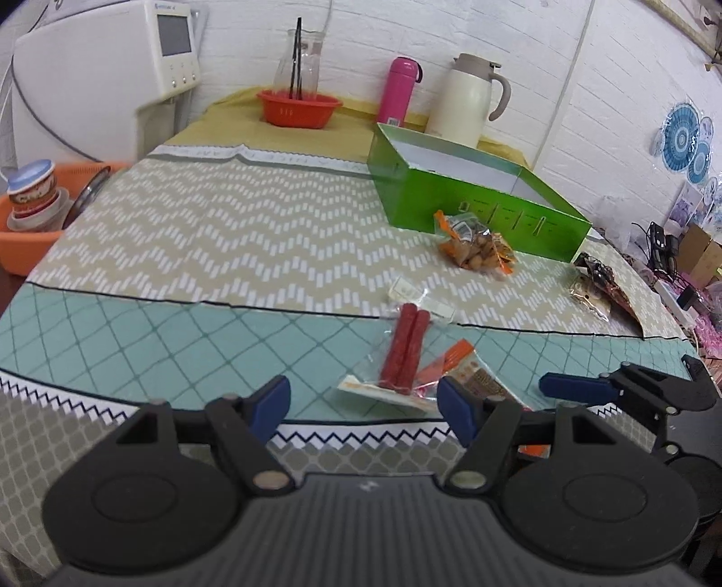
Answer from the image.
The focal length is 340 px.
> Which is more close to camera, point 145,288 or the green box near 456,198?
point 145,288
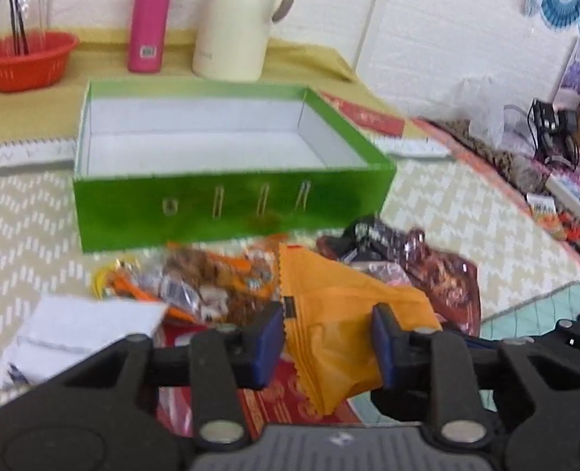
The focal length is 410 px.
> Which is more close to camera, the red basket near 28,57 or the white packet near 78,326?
the white packet
